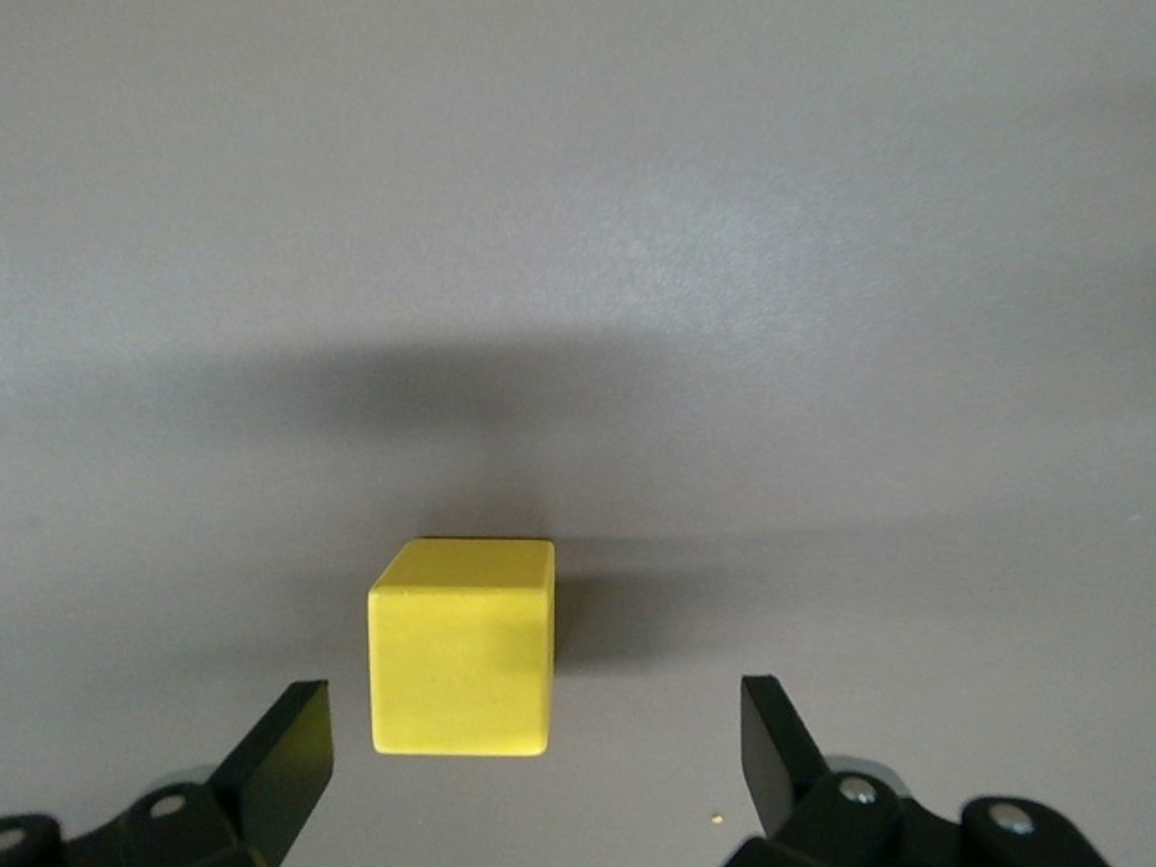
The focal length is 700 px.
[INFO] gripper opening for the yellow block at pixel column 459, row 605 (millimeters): 51
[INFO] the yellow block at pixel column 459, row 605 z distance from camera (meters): 0.19
